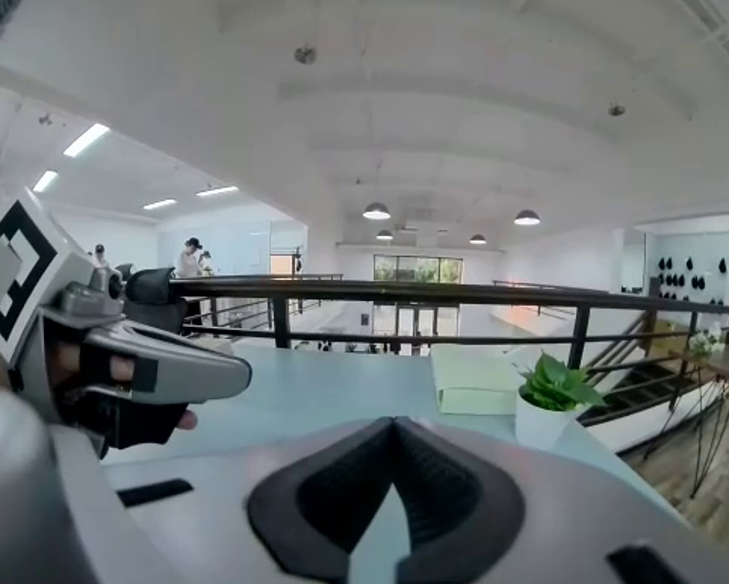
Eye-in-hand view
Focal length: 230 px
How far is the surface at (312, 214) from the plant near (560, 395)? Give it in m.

5.65 m

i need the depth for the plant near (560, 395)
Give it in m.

0.27 m

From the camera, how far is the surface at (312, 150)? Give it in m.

4.27 m

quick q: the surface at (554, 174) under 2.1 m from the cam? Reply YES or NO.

NO

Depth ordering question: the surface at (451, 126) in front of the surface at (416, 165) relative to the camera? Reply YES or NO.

YES

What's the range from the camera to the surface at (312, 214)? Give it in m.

5.31 m

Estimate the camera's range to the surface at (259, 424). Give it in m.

0.40 m

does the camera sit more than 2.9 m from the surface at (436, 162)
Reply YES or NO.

YES

